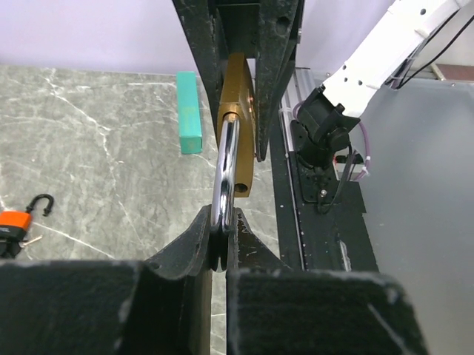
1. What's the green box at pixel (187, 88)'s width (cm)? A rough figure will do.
I'd estimate 4cm.
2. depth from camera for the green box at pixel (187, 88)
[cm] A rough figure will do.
59cm, roughly.
